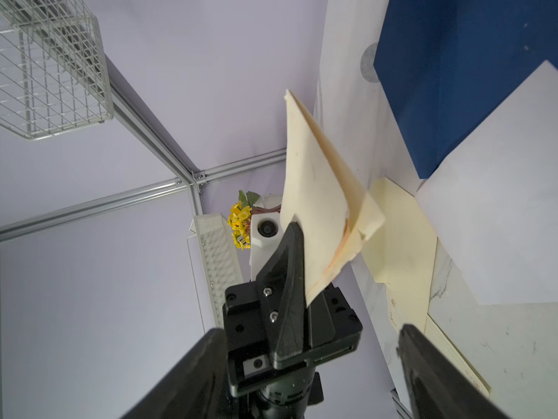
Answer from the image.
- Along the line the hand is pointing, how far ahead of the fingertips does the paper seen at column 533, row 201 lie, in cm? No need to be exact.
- 9 cm.
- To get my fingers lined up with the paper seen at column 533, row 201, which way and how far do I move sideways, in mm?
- Right 158 mm.
